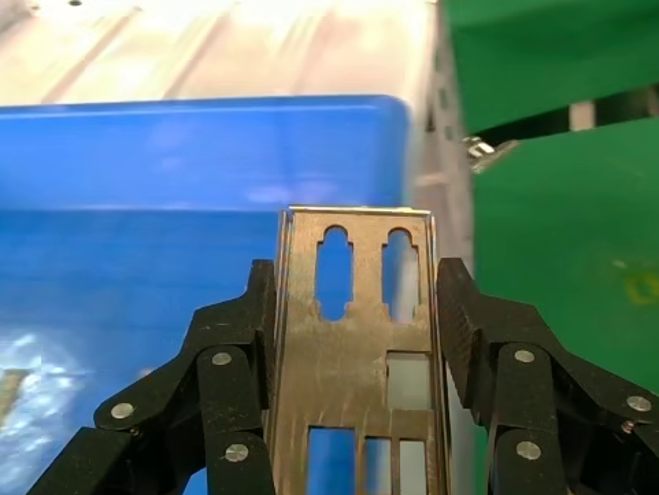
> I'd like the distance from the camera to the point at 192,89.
Around 52.0 cm.
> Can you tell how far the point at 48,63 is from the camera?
Around 59.7 cm.
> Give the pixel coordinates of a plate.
358,381
